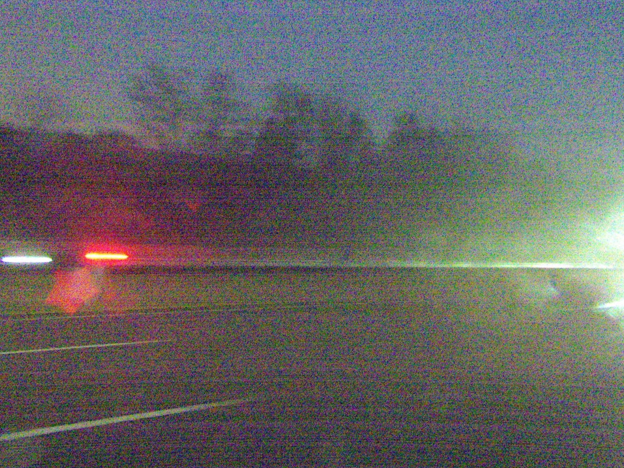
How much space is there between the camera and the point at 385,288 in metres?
17.4

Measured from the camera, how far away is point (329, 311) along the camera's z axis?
12047mm

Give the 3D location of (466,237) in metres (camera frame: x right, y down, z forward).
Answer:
(20.27, 0.52, 61.27)

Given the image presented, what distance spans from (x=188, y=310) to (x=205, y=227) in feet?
101

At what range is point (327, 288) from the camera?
52.4 feet

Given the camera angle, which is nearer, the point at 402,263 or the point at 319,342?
the point at 319,342

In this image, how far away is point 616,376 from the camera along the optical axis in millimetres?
5937

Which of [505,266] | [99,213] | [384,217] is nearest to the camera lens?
[505,266]

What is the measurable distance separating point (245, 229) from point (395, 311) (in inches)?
1317

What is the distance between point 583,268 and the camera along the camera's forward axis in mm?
25048

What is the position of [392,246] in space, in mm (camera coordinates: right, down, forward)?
(9070, 1381, 52264)

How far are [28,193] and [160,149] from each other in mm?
16584

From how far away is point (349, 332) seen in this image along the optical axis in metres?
8.76

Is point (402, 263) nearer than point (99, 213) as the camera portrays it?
Yes

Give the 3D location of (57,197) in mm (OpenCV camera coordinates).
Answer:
(-20716, -2865, 37108)

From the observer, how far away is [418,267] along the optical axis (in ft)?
68.8

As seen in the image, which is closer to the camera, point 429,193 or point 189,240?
point 189,240

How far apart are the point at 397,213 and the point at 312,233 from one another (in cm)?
1429

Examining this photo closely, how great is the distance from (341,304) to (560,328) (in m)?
5.85

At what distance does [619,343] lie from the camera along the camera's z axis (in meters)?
8.20

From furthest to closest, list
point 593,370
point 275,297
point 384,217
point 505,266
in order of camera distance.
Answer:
1. point 384,217
2. point 505,266
3. point 275,297
4. point 593,370

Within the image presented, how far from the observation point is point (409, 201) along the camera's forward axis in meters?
62.4

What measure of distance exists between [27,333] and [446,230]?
55.9 m
